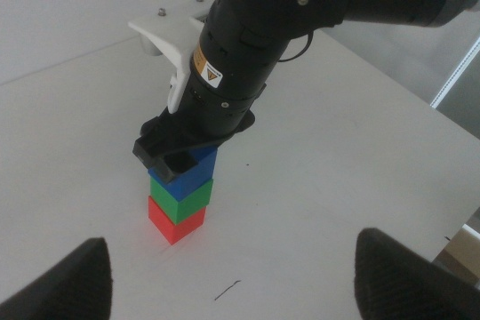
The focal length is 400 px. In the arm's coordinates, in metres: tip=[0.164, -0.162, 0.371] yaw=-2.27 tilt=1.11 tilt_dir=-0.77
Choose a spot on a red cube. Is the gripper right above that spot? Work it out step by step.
Red cube: pixel (187, 227)
Going straight down, the gripper lands: below the picture
Offset right in the picture ~ -0.014 m
Offset up in the picture ~ 0.206 m
Picture right, in the arm's axes = (cos(yaw), sin(yaw)) = (cos(-2.27), sin(-2.27)) = (-0.644, -0.765)
Picture up, in the arm's axes = (-sin(yaw), cos(yaw)) = (0.765, -0.644)
Move = offset right * picture right + offset up * picture up = -0.014 * (-0.644, -0.765) + 0.206 * (0.765, -0.644) = (0.167, -0.122) m
New position = tip + move = (0.164, -0.162) + (0.167, -0.122) = (0.331, -0.284) m
Length of the move = sqrt(0.167**2 + (-0.122)**2) = 0.207 m
Lined up (within 0.02 m)? 0.207 >= 0.02, so no
